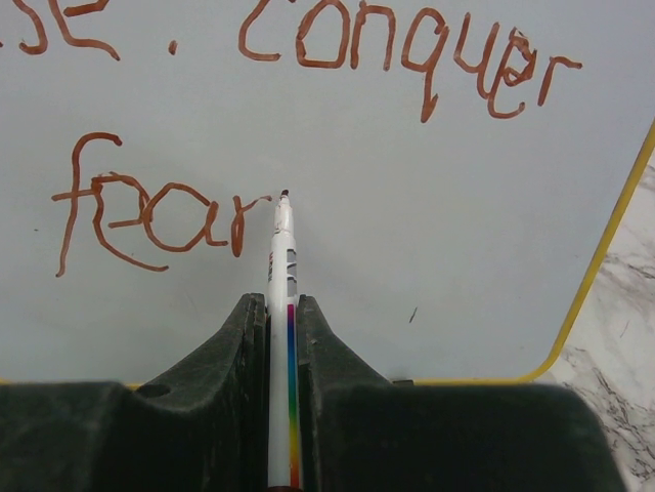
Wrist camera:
is pixel (x=87, y=293) closer than 90 mm to the camera
(yes/no)

No

how far apart pixel (x=217, y=181) and pixel (x=583, y=45)

About 172 mm

Of the two, pixel (x=53, y=366) and pixel (x=642, y=447), which is closest to the camera?

Pixel (x=53, y=366)

